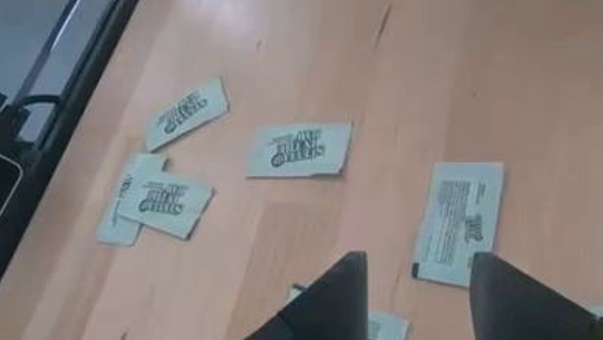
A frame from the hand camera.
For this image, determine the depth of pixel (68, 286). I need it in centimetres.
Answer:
About 32 cm
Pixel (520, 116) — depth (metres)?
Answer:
About 0.24 m
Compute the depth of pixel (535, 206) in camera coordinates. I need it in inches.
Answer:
About 8 in
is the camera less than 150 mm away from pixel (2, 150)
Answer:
No
